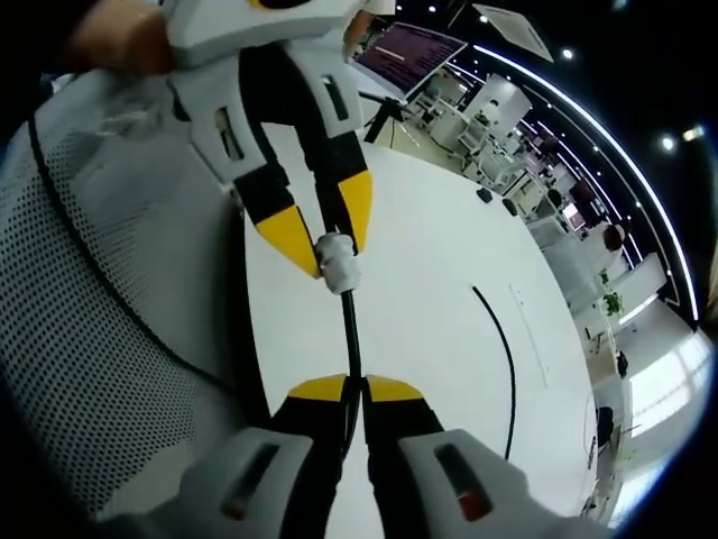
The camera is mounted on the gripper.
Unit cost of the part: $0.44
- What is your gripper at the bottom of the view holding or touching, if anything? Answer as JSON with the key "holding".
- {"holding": "black cable"}
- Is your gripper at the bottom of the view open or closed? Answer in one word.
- Closed
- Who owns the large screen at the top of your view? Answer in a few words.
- Can't tell from the photo.
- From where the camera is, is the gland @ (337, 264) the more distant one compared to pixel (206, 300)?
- Nope
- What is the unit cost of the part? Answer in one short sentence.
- The part costs $0.44 per unit.
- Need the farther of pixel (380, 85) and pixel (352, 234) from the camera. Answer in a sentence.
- I think pixel (380, 85).
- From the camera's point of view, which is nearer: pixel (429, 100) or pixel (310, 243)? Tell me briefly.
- Going with pixel (310, 243).
